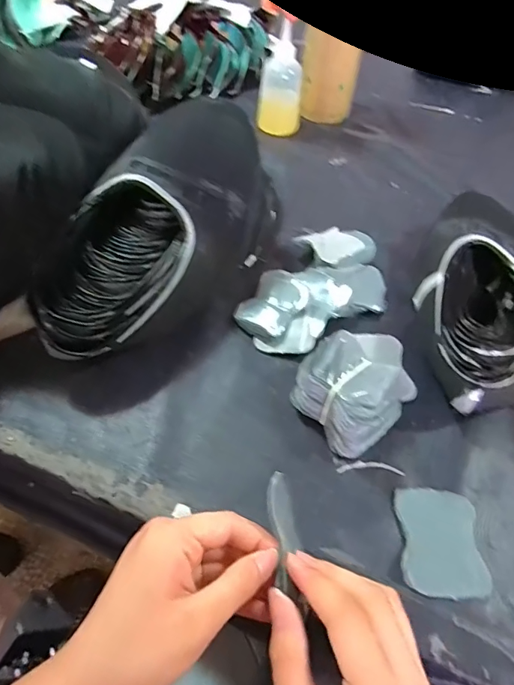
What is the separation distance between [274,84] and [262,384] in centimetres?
47.4

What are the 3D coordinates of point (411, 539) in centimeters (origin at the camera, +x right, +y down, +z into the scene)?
(12.2, 15.5, 34.7)

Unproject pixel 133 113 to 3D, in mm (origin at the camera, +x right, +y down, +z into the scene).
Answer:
(-135, -250, 481)

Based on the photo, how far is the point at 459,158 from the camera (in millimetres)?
688

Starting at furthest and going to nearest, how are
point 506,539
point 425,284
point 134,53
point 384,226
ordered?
point 134,53 > point 384,226 > point 425,284 > point 506,539

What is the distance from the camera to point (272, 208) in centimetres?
55.4

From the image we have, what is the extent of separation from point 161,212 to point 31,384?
21.2cm

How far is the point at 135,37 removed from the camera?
2.500 ft

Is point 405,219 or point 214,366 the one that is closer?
point 214,366

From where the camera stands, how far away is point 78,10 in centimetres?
87.1

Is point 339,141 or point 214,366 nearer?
point 214,366

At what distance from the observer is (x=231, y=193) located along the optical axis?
1.408 feet

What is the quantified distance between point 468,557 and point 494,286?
29.6cm

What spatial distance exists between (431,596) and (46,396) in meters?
0.36

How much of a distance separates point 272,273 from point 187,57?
0.50 meters

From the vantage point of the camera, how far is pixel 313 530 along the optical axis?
1.179ft

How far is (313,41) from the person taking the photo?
647 mm

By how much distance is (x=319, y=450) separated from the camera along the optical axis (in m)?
0.39

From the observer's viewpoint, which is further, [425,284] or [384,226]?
[384,226]

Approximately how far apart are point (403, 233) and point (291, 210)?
0.15m

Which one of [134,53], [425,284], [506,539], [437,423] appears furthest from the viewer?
[134,53]

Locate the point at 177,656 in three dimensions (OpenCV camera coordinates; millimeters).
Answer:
(-37, 147, 205)

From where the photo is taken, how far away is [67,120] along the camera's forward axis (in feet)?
1.49
